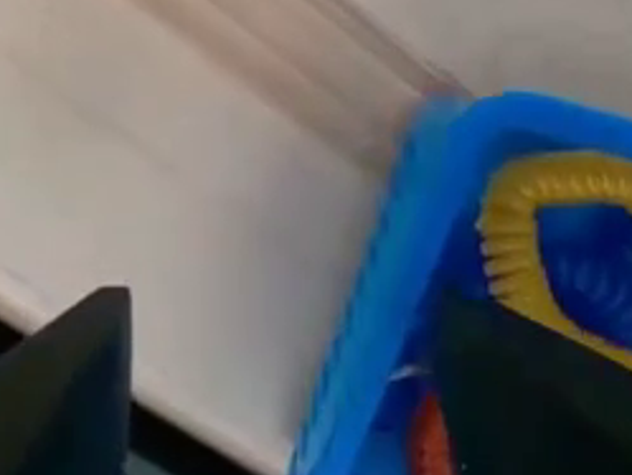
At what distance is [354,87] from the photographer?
6.34 inches

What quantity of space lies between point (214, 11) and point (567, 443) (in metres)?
0.103

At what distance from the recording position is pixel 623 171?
156 mm

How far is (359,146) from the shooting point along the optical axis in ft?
0.545

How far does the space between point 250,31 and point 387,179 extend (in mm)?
41

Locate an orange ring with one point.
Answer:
[427, 471]

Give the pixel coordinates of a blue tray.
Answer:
(402, 250)

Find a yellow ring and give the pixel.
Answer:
(625, 227)

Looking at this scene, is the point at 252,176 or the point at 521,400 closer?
the point at 521,400

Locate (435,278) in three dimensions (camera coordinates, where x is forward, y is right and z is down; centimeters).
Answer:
(17.4, 2.4, 0.8)

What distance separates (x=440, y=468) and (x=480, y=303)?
0.078 m

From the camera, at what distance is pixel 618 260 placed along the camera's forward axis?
7.07 inches

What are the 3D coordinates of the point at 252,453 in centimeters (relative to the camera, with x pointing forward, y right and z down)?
(19.4, -1.5, 5.0)

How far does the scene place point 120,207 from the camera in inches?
6.49

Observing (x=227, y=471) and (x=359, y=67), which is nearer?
(x=359, y=67)

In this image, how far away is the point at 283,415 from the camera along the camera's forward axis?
19.1cm

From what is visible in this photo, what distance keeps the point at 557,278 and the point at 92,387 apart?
0.120 m

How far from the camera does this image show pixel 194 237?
17.0 cm

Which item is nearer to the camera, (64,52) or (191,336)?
(64,52)

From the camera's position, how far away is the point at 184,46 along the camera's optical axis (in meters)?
0.153
